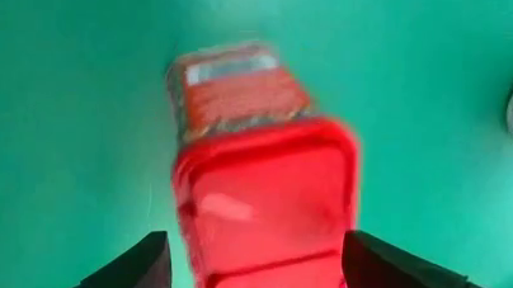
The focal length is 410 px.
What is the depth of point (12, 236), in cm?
20.5
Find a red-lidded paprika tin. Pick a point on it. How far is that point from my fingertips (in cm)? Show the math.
Where the fingertips would meet: at (265, 249), depth ≈ 10.9 cm
Red-lidded paprika tin: at (267, 160), depth ≈ 10.1 cm
Forward = object depth - fingertip depth = 10.1 - 10.9 = -0.8 cm
Right of the fingertips ≈ 0.0 cm
Down from the fingertips ≈ -2.3 cm
Total distance = √(forward² + right² + down²) = √((-0.8)² + 0.0² + (-2.3)²) = 2.4 cm
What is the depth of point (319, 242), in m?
0.118
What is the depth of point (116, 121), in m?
0.178
